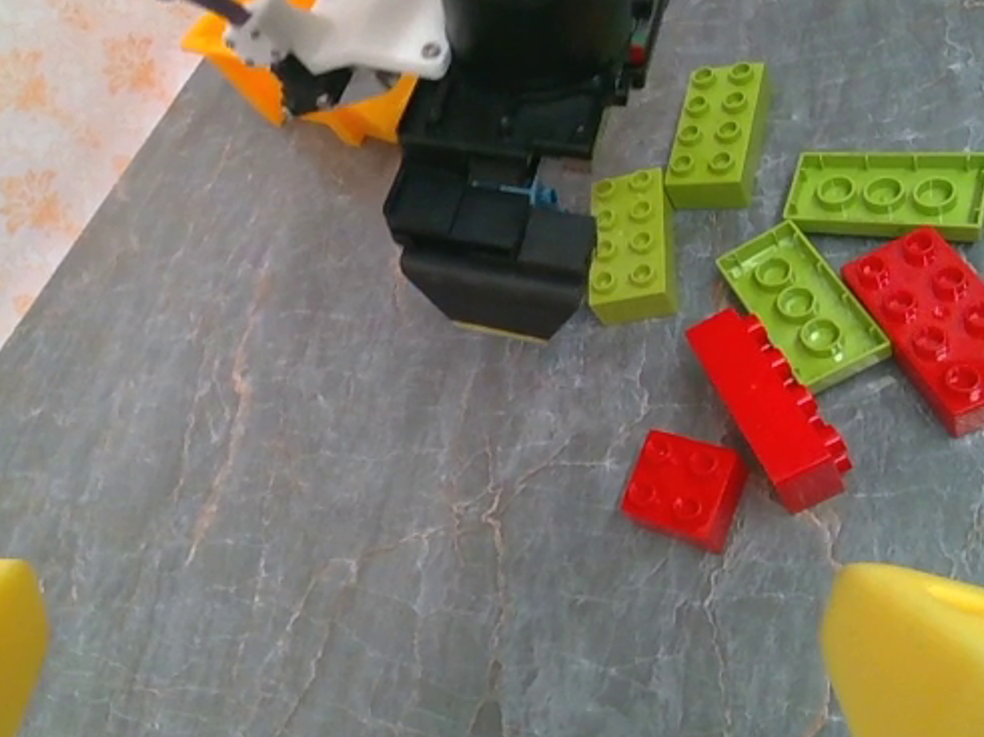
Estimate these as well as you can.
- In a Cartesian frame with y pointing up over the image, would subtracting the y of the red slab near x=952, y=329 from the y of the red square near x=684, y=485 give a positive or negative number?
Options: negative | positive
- negative
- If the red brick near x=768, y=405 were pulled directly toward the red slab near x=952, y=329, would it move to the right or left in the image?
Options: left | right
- right
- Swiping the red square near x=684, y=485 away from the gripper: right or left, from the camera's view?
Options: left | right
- right
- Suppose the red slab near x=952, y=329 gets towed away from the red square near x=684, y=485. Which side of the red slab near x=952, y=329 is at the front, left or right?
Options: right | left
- right
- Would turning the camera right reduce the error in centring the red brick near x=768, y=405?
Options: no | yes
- yes
